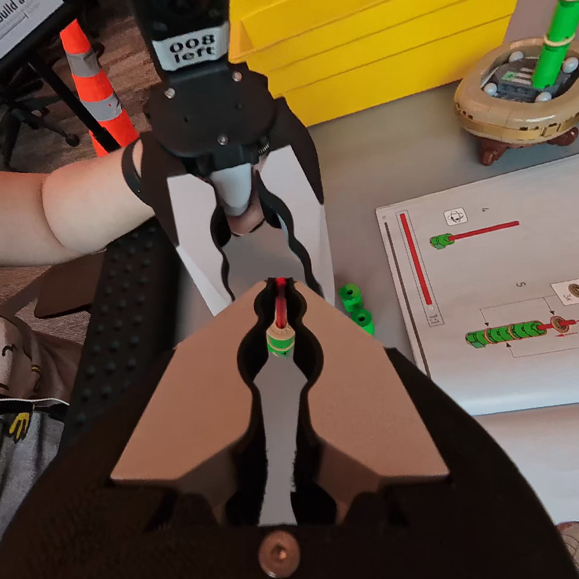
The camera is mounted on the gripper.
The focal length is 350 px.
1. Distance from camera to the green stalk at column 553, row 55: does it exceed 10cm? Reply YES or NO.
YES
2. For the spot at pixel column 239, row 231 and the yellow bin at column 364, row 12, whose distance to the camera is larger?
the yellow bin at column 364, row 12
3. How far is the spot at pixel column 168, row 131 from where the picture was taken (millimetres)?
201mm
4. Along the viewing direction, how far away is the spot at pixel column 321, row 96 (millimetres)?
386mm
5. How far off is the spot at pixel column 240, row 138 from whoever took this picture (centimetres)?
20.3cm
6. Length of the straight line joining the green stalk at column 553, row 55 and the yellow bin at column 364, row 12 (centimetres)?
15.4cm
